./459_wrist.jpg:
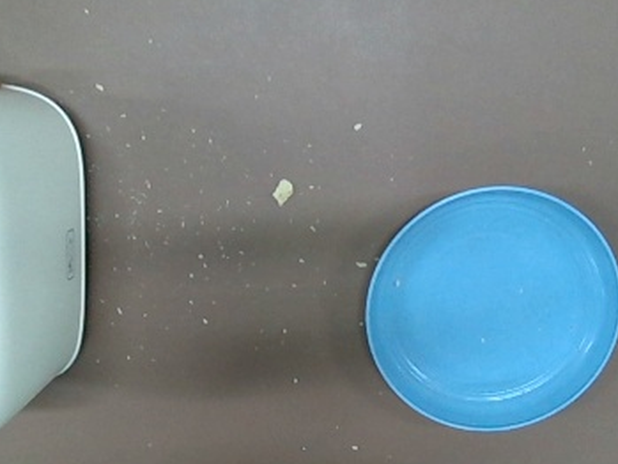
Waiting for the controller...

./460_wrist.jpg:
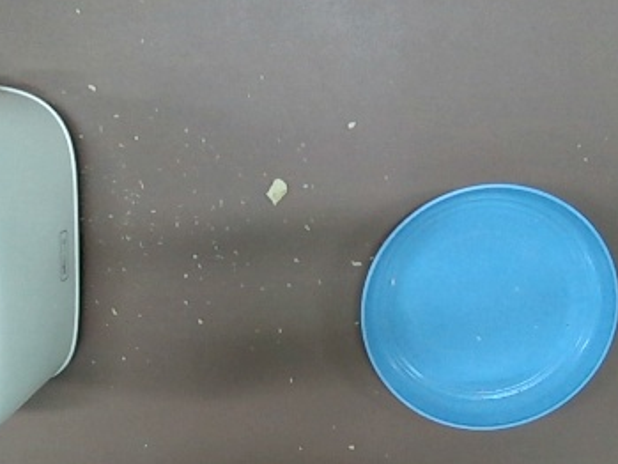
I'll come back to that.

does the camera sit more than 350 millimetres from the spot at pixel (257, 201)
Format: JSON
{"value": true}
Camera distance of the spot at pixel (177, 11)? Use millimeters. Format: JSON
{"value_mm": 510}
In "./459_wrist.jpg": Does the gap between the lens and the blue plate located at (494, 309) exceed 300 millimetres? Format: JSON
{"value": true}
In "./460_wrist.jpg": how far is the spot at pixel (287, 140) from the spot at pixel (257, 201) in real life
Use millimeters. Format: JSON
{"value_mm": 52}
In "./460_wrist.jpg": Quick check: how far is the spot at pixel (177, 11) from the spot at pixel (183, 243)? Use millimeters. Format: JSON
{"value_mm": 173}
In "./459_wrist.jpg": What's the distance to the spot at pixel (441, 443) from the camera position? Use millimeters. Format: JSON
{"value_mm": 572}
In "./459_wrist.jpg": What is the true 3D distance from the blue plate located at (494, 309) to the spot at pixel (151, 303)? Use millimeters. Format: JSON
{"value_mm": 276}
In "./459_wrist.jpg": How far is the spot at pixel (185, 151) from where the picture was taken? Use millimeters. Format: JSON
{"value_mm": 531}
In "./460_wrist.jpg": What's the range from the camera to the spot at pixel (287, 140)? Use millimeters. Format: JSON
{"value_mm": 525}
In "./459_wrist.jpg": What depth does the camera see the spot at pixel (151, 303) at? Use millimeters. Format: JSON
{"value_mm": 556}
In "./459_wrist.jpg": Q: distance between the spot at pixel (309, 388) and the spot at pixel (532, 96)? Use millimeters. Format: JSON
{"value_mm": 290}
